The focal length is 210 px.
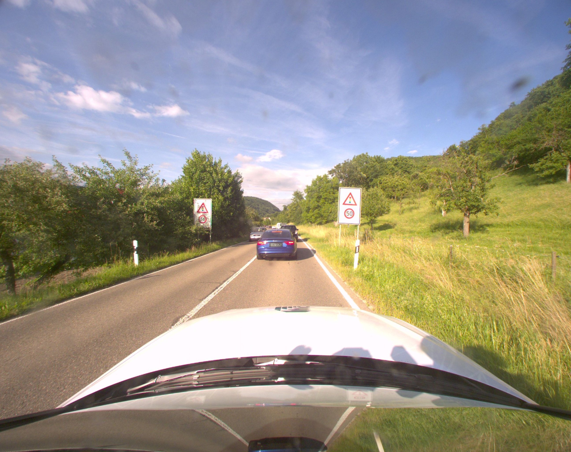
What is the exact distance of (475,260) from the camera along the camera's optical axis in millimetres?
6838

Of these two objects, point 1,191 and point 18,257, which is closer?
point 1,191

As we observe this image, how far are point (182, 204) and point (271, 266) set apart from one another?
12.6m

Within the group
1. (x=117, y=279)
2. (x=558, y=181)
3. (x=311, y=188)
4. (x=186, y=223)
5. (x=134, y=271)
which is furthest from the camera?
(x=311, y=188)

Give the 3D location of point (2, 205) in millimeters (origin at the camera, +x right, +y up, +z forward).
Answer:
(-9134, 597, 6809)

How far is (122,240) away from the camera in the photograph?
30.5 feet

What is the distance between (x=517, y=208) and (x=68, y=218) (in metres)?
27.8

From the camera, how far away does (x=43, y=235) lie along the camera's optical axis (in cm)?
851

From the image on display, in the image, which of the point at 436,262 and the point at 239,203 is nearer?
the point at 436,262

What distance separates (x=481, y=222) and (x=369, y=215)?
30.0 feet

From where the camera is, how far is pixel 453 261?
6841 mm

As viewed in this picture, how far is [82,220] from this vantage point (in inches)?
351

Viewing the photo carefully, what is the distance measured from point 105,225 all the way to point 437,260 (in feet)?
45.7

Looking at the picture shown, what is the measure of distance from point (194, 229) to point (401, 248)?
11.8 metres

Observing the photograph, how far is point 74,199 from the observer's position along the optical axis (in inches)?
369

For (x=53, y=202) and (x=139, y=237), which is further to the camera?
(x=139, y=237)

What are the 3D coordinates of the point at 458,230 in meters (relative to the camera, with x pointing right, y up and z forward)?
(12.78, -0.46, 16.14)

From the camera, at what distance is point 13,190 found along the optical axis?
7432 mm

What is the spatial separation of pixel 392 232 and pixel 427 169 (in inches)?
347

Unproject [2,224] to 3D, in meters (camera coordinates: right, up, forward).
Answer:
(-9.82, 0.01, 7.32)

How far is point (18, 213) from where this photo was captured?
7.09 m

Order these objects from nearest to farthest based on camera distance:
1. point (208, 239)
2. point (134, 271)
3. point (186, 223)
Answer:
point (134, 271) < point (186, 223) < point (208, 239)

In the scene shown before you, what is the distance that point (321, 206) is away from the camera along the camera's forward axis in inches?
1942
